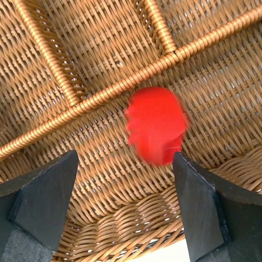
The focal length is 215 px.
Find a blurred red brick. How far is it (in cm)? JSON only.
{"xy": [156, 126], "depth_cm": 17.5}
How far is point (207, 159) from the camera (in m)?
0.213
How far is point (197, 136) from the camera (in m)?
0.211
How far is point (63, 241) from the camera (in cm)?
20.6
